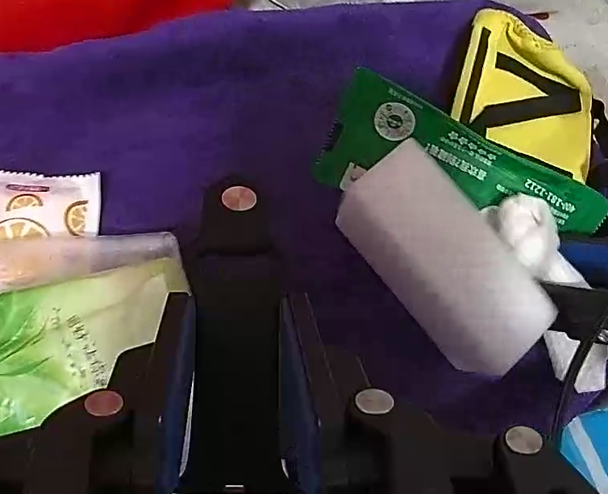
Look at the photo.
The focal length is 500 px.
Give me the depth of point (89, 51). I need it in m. 0.18 meters
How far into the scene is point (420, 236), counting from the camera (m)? 0.16 meters
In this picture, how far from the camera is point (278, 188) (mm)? 209 millimeters
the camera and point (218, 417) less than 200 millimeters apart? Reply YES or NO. YES
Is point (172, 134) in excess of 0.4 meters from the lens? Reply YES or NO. NO
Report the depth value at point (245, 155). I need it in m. 0.21 meters
